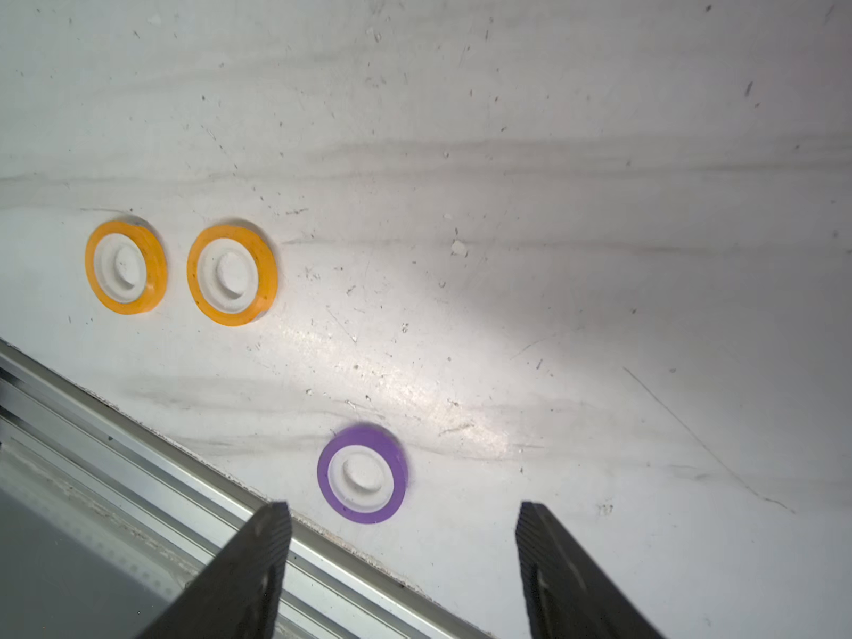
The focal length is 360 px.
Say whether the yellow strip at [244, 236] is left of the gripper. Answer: Yes.
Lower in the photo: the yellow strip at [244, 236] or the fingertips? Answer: In the photo, the fingertips appear lower than the yellow strip at [244, 236].
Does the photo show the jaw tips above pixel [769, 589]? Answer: Yes.
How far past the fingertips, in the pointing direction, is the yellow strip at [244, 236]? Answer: 13.5 cm more.
